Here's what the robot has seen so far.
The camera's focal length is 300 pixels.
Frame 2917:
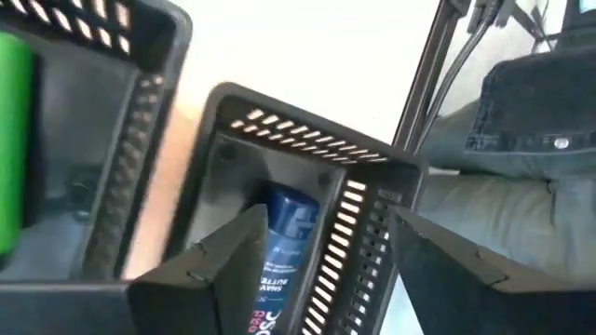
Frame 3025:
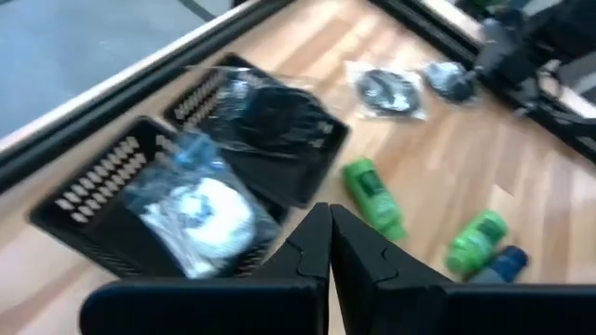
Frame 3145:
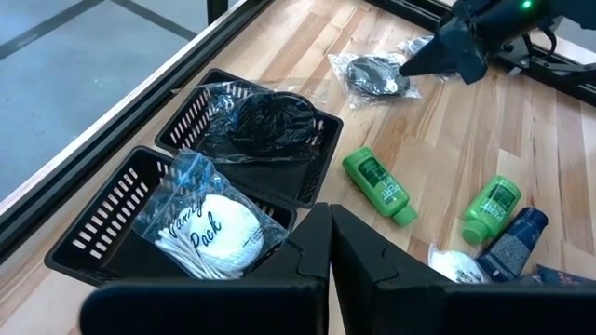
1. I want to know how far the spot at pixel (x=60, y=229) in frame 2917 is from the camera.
12.9 cm
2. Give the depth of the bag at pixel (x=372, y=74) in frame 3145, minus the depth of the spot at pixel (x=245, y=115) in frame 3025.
14.9 cm
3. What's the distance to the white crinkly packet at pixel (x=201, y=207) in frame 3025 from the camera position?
24.5 cm
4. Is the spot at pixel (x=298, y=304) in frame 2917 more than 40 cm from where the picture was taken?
nope
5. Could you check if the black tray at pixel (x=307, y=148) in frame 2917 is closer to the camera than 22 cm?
yep
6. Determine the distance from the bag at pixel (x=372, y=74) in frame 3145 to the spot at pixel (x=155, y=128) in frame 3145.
30.6 cm
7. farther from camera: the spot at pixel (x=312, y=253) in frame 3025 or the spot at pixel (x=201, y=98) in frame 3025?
the spot at pixel (x=201, y=98) in frame 3025
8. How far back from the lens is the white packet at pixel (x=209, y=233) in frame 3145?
25.0 cm
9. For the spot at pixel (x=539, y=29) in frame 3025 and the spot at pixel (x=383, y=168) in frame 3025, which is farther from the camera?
the spot at pixel (x=539, y=29) in frame 3025
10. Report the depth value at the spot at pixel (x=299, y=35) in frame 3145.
46.8 cm
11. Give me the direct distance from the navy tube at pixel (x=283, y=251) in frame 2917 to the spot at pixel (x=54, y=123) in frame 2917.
11.6 cm
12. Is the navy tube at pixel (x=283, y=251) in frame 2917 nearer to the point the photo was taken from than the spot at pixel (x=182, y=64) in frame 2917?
nope
